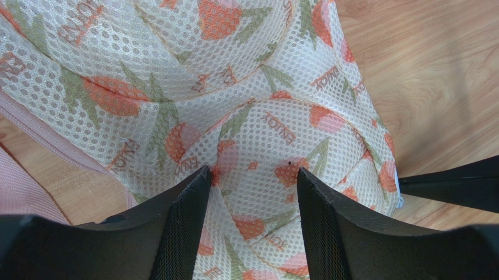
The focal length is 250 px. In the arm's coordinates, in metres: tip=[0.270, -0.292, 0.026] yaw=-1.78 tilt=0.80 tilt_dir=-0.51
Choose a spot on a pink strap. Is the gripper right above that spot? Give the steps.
Pink strap: pixel (25, 198)
Spot straight below the gripper: (251, 174)
Gap right in the picture ≈ -0.120 m
Gap up in the picture ≈ -0.011 m
Picture right, in the arm's axes = (cos(yaw), sin(yaw)) = (cos(-1.78), sin(-1.78)) = (-0.208, -0.978)
Picture up, in the arm's axes = (-sin(yaw), cos(yaw)) = (0.978, -0.208)
Move = gap right × picture right + gap up × picture up = -0.120 × (-0.208, -0.978) + (-0.011) × (0.978, -0.208) = (0.014, 0.120) m
Goal = tip + move = (0.270, -0.292) + (0.014, 0.120) = (0.284, -0.172) m
Length of the move = √(0.014² + 0.120²) = 0.121 m
Lined up (within 0.02 m)? 0.121 ≥ 0.02, so no
